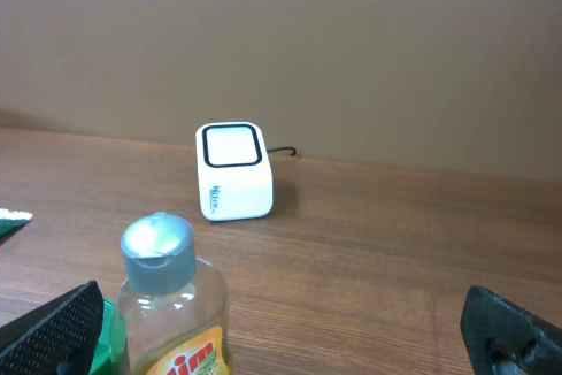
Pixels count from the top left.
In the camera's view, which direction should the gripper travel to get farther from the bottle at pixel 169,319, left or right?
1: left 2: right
2
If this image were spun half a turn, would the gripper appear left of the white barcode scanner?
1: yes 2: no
1
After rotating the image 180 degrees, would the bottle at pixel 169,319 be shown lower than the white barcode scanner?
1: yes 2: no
2
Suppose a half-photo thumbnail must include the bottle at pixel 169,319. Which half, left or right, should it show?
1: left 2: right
1
